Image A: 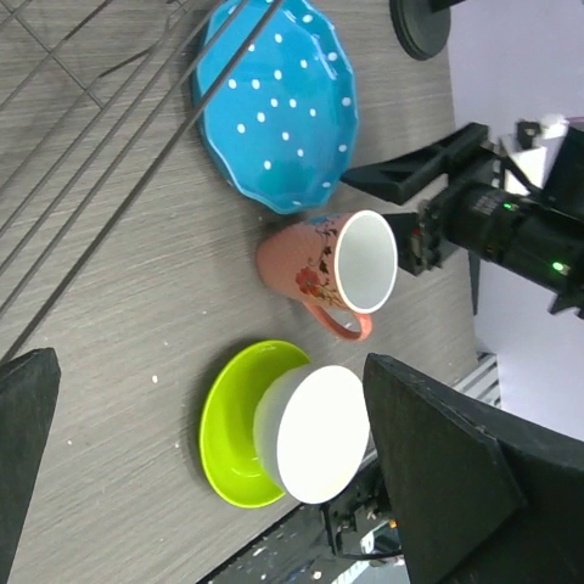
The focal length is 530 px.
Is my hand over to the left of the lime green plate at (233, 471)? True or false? true
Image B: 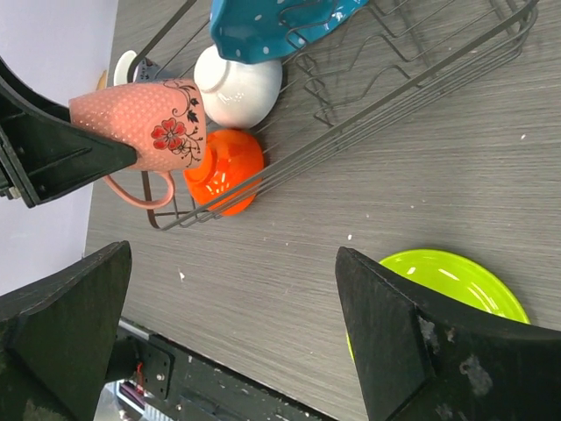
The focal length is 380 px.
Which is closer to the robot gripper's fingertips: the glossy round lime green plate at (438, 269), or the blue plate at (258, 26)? glossy round lime green plate
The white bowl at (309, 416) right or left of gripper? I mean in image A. right
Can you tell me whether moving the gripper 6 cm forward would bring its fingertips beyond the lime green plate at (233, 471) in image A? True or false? false
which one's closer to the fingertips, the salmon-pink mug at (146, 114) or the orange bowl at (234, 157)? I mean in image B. salmon-pink mug
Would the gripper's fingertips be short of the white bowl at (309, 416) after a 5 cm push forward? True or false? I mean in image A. true
